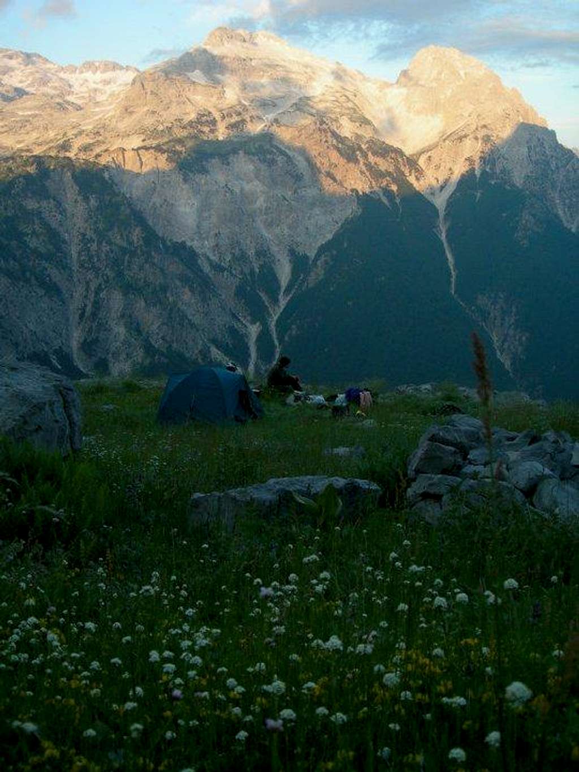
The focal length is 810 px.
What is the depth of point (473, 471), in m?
11.52
